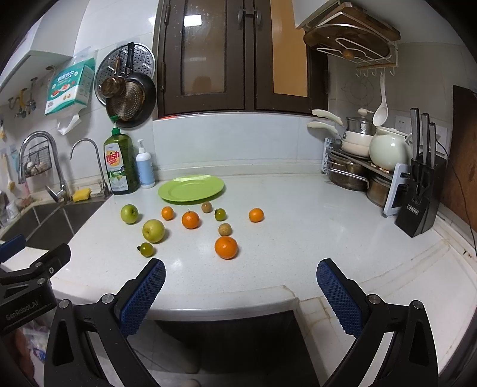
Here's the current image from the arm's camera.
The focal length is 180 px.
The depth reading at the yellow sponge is 60.0 cm.
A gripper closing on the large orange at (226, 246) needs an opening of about 4.1 cm.
